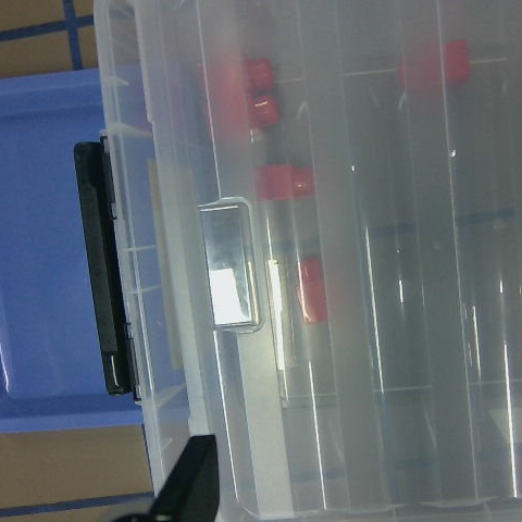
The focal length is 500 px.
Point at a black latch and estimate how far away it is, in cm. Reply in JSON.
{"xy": [92, 165], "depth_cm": 34.0}
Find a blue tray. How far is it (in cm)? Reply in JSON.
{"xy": [39, 359], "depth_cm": 50.9}
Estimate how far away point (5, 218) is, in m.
0.50
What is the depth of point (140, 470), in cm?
51.9
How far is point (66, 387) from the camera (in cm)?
51.1
